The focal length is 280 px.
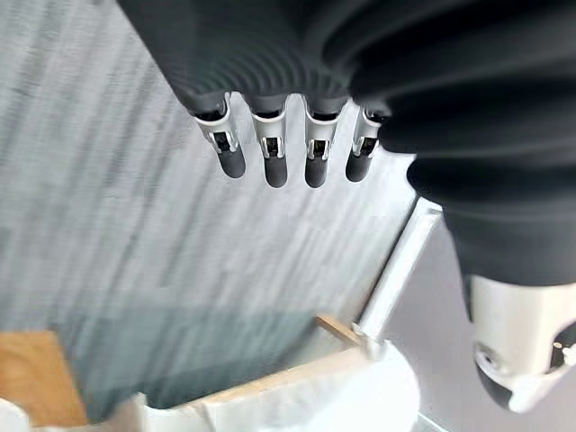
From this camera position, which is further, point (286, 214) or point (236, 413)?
point (286, 214)

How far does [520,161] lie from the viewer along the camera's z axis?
0.053 metres

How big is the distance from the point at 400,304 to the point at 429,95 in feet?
6.666

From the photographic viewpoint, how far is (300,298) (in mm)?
1140

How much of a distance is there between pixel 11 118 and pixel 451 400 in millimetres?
1978

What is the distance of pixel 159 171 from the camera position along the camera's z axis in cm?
52.0

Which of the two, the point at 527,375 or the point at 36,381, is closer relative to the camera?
the point at 527,375

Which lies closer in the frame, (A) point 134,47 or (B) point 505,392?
(B) point 505,392

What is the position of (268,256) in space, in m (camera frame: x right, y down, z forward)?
(-0.084, 0.075, 0.876)

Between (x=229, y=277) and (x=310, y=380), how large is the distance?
353 mm

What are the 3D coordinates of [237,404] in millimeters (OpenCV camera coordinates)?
(-112, 330, 539)

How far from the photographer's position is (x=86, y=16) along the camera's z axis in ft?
1.206

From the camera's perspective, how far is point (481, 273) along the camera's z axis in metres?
0.073

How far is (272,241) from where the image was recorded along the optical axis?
0.861m

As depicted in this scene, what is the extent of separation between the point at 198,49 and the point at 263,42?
16 millimetres

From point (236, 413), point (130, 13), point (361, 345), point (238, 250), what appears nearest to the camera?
point (130, 13)

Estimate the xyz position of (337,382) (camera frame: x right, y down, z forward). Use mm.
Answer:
(121, 430, 810)

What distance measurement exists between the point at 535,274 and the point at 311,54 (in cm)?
7.2

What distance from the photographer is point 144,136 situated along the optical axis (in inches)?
18.75

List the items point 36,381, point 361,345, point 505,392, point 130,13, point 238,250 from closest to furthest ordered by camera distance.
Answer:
1. point 130,13
2. point 505,392
3. point 36,381
4. point 238,250
5. point 361,345

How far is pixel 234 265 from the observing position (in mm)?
774

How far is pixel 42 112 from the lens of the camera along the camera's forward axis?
14.72 inches

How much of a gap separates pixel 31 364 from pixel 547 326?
0.603 meters
